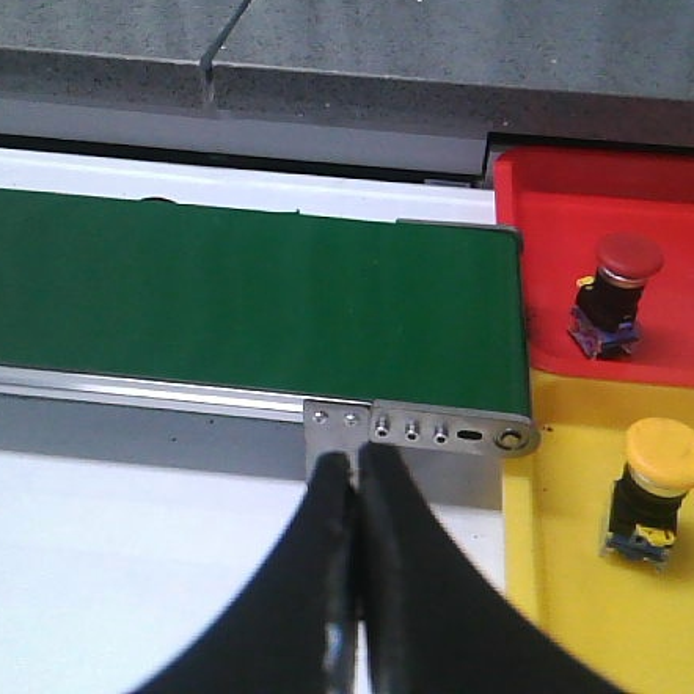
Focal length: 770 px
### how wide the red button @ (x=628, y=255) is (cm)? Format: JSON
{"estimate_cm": 3.6}

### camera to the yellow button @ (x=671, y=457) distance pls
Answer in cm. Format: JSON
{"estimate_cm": 34.1}

